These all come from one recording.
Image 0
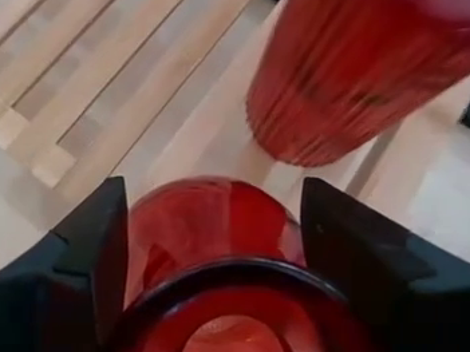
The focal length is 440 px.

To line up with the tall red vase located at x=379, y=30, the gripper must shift right.
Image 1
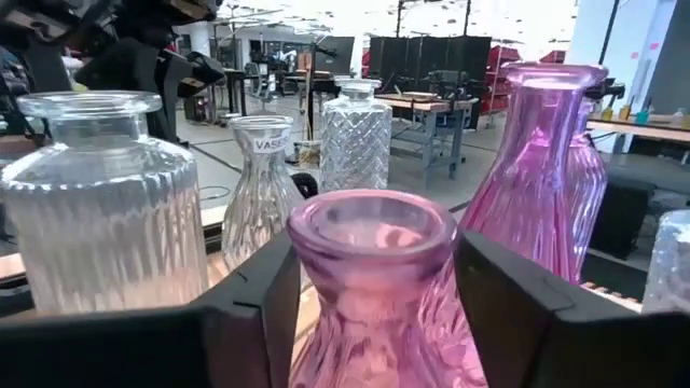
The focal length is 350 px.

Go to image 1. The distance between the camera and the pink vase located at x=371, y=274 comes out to 8.8 cm.
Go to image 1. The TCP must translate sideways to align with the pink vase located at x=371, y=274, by 0.3 cm to the left.
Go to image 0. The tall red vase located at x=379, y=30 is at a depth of 10.1 cm.
